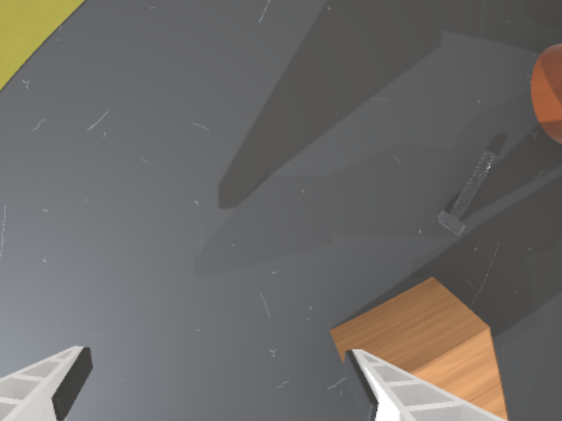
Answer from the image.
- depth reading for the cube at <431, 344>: 13.9 centimeters
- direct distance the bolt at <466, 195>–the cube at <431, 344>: 6.3 centimeters
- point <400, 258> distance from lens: 17.6 centimeters
